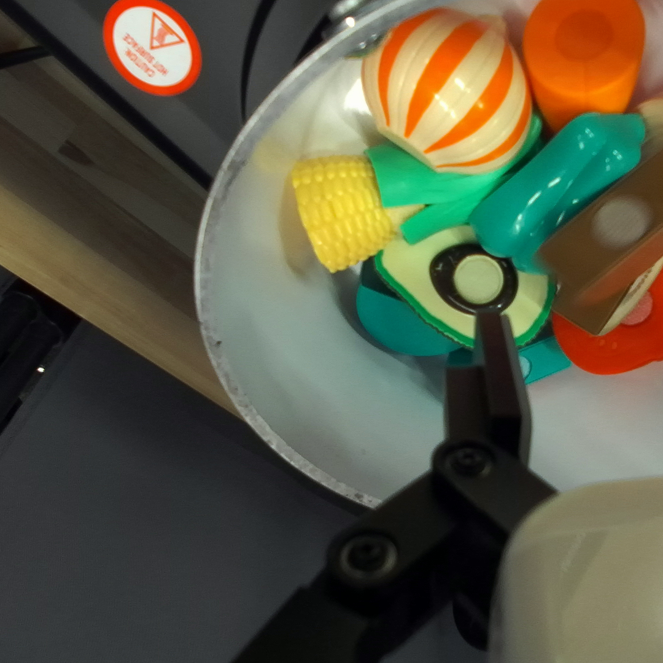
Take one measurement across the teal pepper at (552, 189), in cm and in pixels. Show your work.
True size ≈ 5.5 cm
Edge pixels: (495, 255), (619, 114)
Size in pixels = √((619 − 495)² + (255 − 114)²) = 188 px
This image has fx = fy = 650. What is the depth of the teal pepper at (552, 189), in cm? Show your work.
Depth = focal length × true size / size in pixels = 650 × 5.5 / 188 = 19.0 cm
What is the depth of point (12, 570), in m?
0.360
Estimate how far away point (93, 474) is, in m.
0.425
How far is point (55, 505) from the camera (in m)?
0.397
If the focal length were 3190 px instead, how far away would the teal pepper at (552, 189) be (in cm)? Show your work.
Depth = focal length × true size / size in pixels = 3190 × 5.5 / 188 = 93.3 cm
